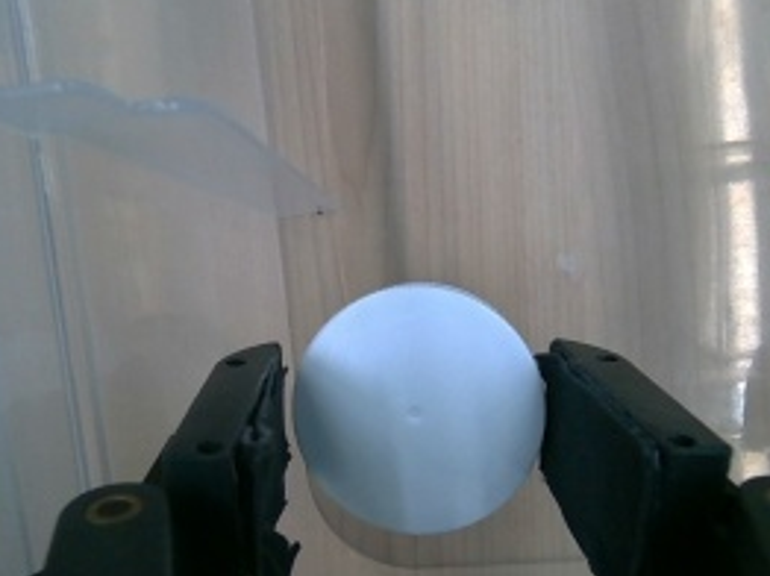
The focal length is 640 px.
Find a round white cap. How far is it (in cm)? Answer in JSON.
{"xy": [415, 404], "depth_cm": 8.5}
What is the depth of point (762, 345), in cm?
14.8
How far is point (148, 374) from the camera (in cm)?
16.7
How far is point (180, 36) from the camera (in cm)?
15.7
